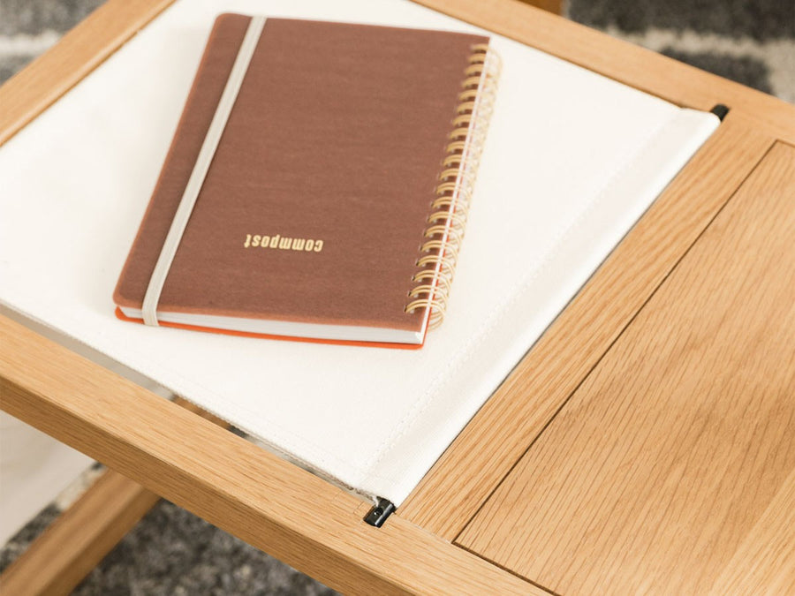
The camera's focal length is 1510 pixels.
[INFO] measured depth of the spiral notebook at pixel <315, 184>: 771 mm
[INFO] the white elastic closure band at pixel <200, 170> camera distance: 777 mm
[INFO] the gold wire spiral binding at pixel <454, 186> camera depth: 767 mm
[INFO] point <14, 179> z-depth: 795 mm
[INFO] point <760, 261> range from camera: 749 mm
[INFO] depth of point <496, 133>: 816 mm
